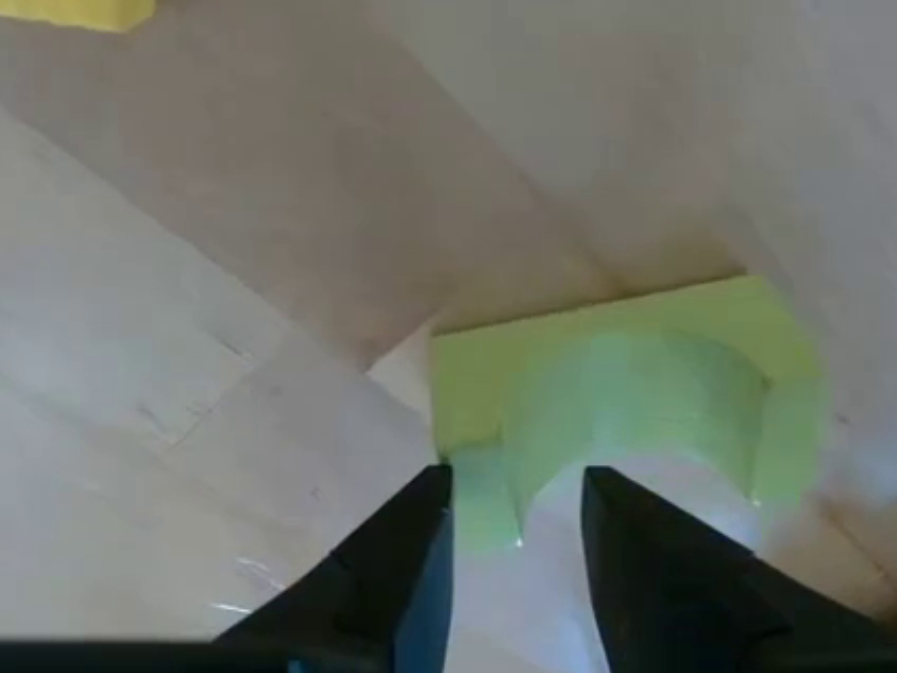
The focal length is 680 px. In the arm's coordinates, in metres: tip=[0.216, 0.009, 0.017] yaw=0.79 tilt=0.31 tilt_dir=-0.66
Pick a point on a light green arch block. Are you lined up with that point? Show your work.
Light green arch block: pixel (629, 413)
Going straight down, the gripper lands at: (522, 483)
Gap right in the picture ~ 0.022 m
Gap up in the picture ~ -0.002 m
Picture right, in the arm's axes = (cos(yaw), sin(yaw)) = (cos(0.79), sin(0.79)) = (0.704, 0.710)
Picture up, in the arm's axes = (-sin(yaw), cos(yaw)) = (-0.710, 0.704)
Move = gap right * picture right + gap up * picture up = 0.022 * (0.704, 0.710) + (-0.002) * (-0.710, 0.704) = (0.017, 0.014) m
Goal = tip + move = (0.216, 0.009) + (0.017, 0.014) = (0.233, 0.023) m
Length of the move = sqrt(0.017**2 + 0.014**2) = 0.022 m
Lined up (within 0.02 m)? 0.022 >= 0.02, so no
